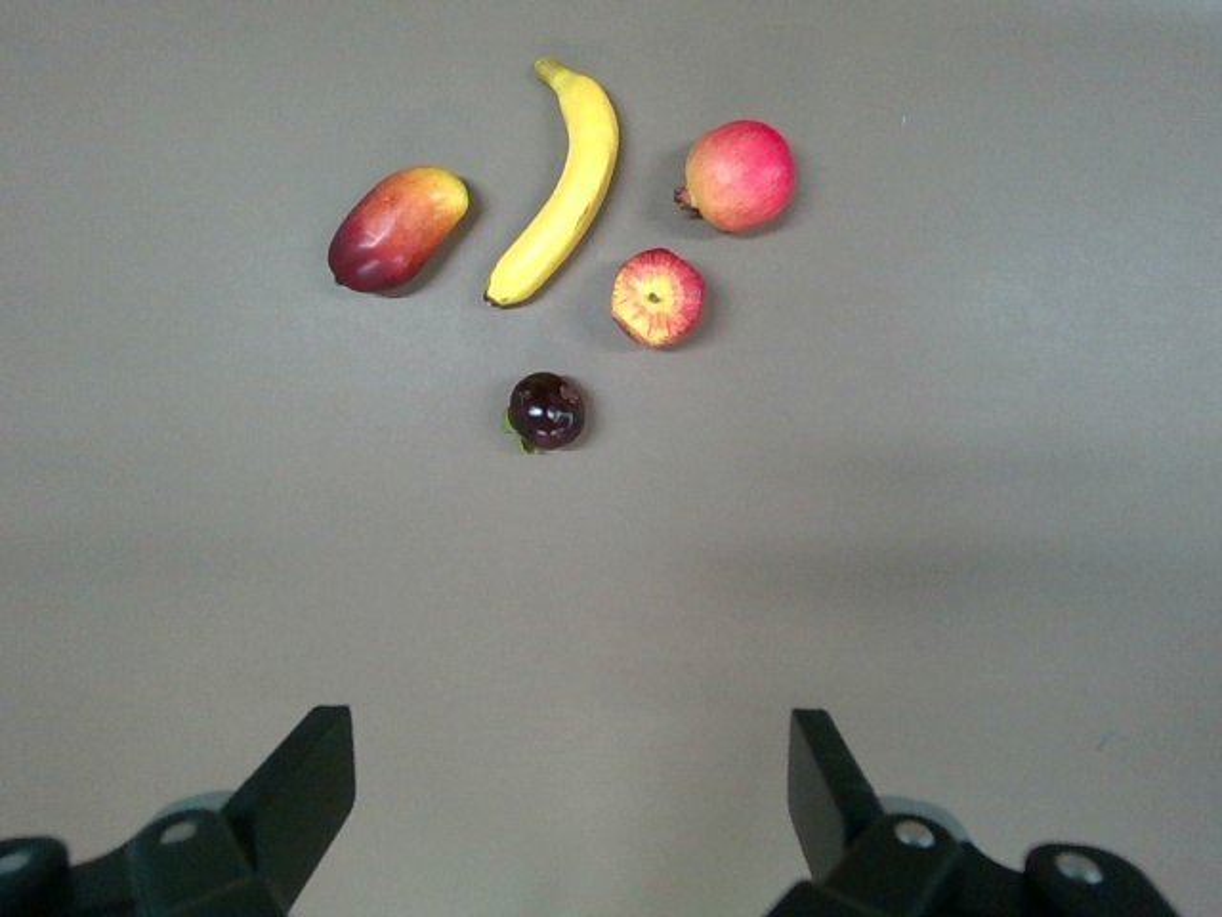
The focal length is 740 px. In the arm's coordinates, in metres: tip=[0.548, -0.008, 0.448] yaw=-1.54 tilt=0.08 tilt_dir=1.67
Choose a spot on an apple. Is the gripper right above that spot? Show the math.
Apple: pixel (659, 287)
Where the gripper would land: (651, 490)
Offset right in the picture ≈ 0.012 m
Offset up in the picture ≈ 0.155 m
Picture right, in the arm's axes = (cos(yaw), sin(yaw)) = (cos(-1.54), sin(-1.54)) = (0.031, -1.000)
Picture up, in the arm's axes = (-sin(yaw), cos(yaw)) = (1.000, 0.031)
Move = offset right · picture right + offset up · picture up = 0.012 · (0.031, -1.000) + 0.155 · (1.000, 0.031) = (0.155, -0.007) m
New position = tip + move = (0.548, -0.008) + (0.155, -0.007) = (0.703, -0.015) m
Length of the move = √(0.155² + (-0.007)²) = 0.155 m
Lined up (within 0.02 m)? 0.155 ≥ 0.02, so no
